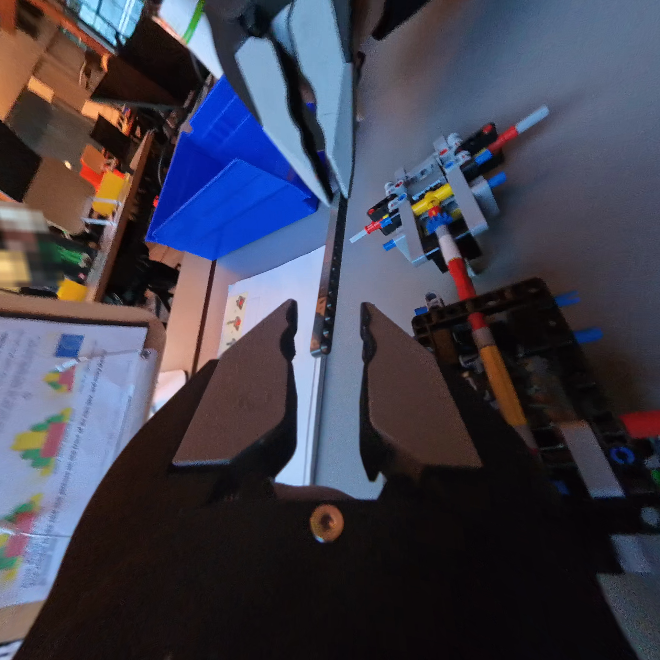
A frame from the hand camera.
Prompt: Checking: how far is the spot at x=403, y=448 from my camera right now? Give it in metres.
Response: About 0.066 m from the camera.

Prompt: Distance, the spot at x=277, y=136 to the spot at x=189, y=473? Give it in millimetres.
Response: Around 189 mm, point to point.

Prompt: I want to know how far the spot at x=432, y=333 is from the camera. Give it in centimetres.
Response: That's 13.0 cm.

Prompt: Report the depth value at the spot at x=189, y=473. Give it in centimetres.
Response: It's roughly 6.2 cm from the lens.

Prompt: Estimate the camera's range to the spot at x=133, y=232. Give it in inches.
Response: Looks like 64.8 in.

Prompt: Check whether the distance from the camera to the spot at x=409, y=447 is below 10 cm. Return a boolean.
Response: true

